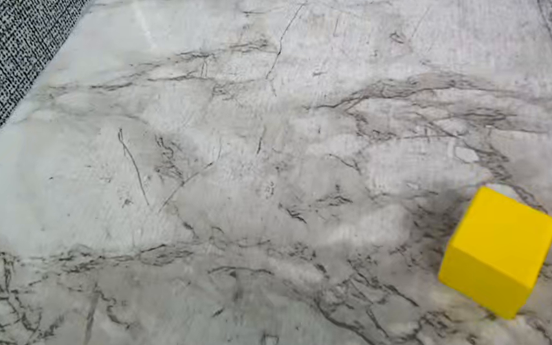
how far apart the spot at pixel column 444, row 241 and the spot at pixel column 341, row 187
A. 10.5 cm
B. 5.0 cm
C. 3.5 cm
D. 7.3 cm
B.
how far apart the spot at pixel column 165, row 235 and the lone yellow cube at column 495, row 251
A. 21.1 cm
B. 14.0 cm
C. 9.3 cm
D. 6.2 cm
B.
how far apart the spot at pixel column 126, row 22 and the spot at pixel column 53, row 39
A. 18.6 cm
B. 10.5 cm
B.
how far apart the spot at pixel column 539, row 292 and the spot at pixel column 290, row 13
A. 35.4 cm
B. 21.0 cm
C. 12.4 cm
B.
